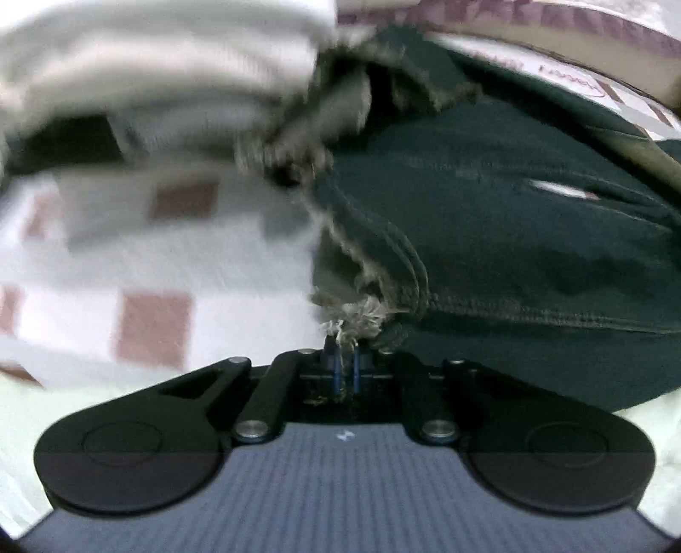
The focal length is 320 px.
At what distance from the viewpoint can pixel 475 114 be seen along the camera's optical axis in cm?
25.3

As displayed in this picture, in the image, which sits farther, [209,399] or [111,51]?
[111,51]

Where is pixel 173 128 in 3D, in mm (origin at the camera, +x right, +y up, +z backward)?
(-112, 90, -174)

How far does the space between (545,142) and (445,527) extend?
12.31 inches

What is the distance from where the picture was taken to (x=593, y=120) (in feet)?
0.77

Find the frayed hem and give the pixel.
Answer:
(353, 315)

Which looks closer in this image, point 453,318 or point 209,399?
point 209,399

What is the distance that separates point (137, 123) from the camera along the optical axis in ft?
0.53

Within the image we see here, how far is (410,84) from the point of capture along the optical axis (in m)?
0.23

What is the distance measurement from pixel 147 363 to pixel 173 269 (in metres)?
0.07

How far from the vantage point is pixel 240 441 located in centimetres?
5.7

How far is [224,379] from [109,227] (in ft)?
0.74

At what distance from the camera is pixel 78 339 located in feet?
0.56

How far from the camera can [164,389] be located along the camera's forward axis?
7.2cm

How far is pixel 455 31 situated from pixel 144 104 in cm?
47.6

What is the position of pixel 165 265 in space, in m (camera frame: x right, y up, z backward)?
(-0.126, 0.000, -0.200)

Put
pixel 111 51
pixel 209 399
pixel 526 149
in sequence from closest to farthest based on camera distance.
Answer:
pixel 209 399, pixel 111 51, pixel 526 149

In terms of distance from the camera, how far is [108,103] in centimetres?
14.0
